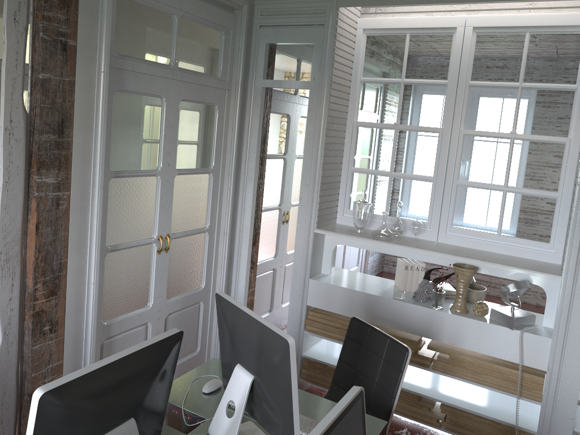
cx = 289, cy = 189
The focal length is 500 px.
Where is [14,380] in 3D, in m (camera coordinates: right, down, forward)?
(-1.28, 0.89, 2.34)

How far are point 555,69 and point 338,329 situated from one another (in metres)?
2.08

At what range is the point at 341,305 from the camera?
3.33 metres

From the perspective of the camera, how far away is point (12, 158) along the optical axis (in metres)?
2.18

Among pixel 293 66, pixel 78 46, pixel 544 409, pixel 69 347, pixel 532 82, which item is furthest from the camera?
pixel 293 66

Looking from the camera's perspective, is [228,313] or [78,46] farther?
[78,46]

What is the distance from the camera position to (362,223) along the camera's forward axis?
11.0ft

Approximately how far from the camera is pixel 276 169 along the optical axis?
4.22 metres

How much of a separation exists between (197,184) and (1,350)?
4.88ft

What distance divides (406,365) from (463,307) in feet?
2.98

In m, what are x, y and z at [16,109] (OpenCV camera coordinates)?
(-1.18, -0.35, 2.16)

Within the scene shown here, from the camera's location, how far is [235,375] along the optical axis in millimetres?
1757

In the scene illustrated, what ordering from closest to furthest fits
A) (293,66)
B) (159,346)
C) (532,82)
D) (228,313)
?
(159,346) < (228,313) < (532,82) < (293,66)

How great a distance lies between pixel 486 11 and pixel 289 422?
2.71 m

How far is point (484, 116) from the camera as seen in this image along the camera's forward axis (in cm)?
317

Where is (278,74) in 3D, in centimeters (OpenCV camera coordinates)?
(-8, -80, 351)

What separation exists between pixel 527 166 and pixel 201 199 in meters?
2.09

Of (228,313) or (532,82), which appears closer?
(228,313)

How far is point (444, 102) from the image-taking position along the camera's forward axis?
328 centimetres

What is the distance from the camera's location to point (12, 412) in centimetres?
235

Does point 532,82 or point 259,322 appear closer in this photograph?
point 259,322

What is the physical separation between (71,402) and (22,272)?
1.34 metres

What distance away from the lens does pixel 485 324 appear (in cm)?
290
